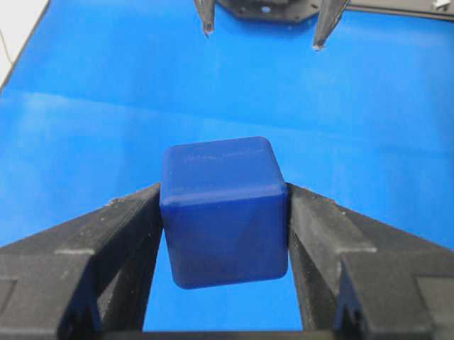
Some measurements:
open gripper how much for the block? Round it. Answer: 4 centimetres.
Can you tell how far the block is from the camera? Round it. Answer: 13 centimetres.
